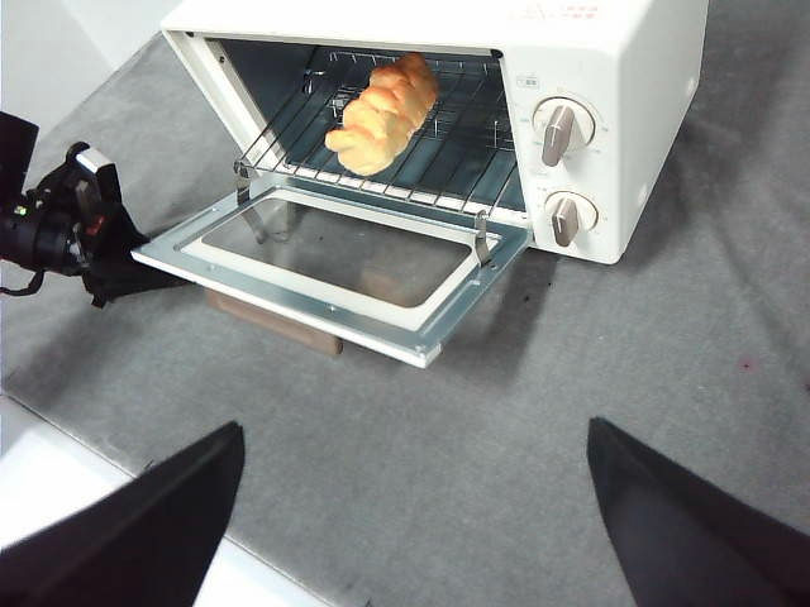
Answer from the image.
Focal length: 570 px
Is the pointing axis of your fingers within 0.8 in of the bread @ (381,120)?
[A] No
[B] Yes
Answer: [A]
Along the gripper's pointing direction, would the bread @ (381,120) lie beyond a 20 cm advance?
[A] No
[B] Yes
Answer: [B]
